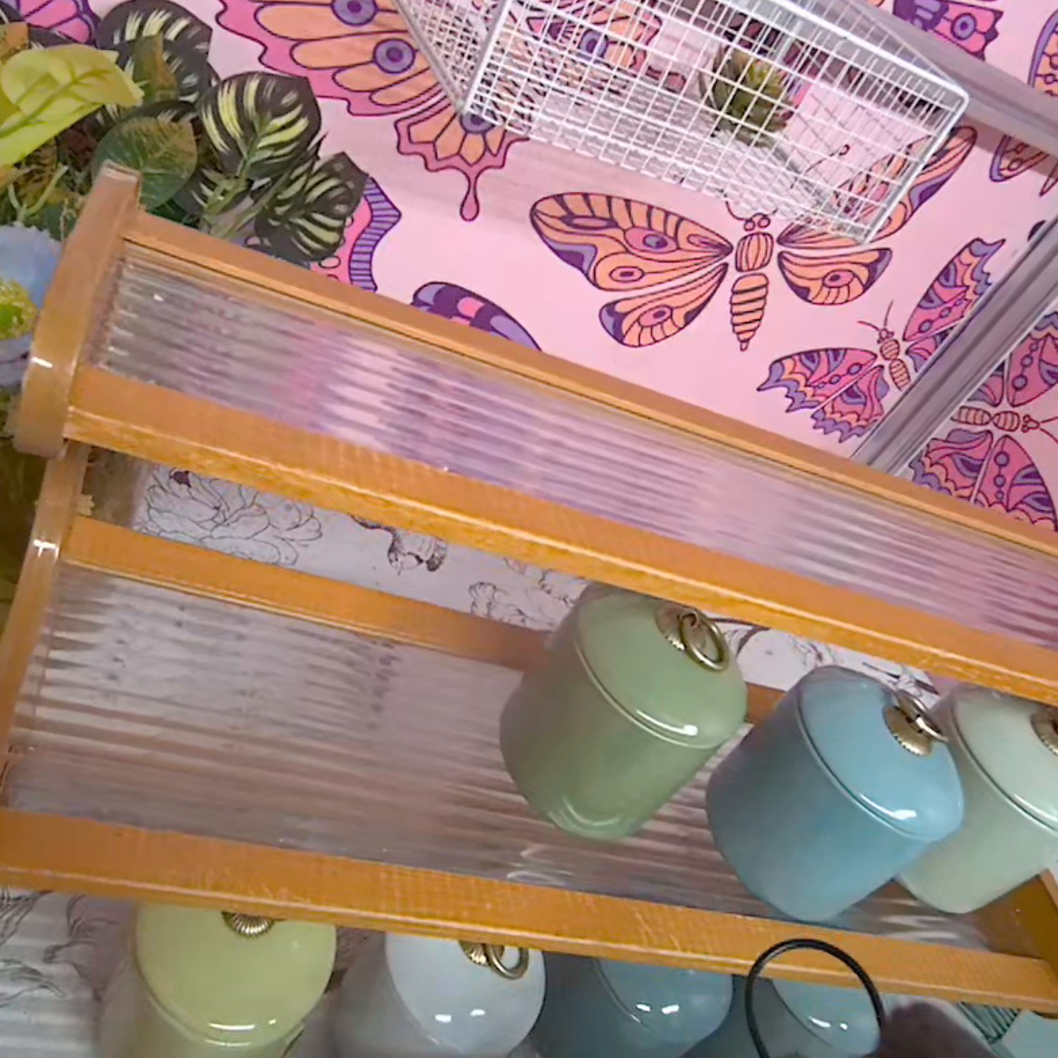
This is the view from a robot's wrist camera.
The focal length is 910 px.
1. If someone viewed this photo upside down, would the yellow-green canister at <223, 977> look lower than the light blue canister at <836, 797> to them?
No
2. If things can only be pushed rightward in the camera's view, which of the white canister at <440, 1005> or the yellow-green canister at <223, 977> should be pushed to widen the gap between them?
The white canister
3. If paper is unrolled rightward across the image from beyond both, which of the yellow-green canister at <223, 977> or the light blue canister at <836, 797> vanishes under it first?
The yellow-green canister
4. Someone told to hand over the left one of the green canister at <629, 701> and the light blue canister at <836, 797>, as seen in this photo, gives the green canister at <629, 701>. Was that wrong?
No
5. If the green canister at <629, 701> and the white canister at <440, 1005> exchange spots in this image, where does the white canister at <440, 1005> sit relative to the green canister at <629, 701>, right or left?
Right
